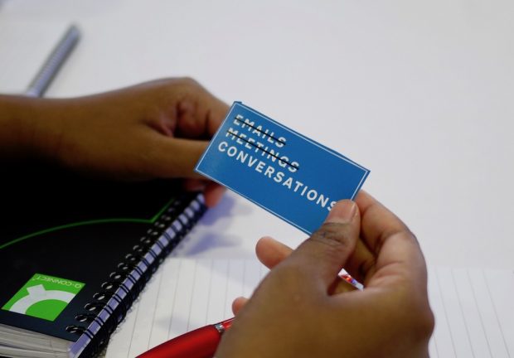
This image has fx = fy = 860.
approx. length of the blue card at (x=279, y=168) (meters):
0.080
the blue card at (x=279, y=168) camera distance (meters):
0.453
